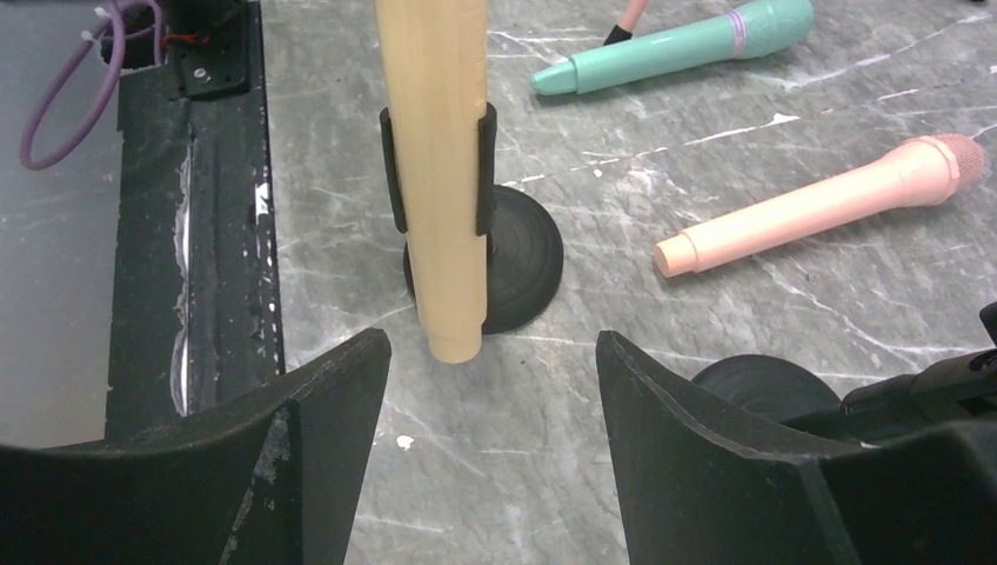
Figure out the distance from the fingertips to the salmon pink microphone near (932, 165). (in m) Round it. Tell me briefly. Something like 0.37m.
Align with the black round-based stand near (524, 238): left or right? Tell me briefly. Right, judging by the image.
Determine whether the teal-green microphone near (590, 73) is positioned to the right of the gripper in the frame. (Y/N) Y
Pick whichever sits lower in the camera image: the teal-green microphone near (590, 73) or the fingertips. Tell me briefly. In the camera image, the fingertips appear lower than the teal-green microphone near (590, 73).
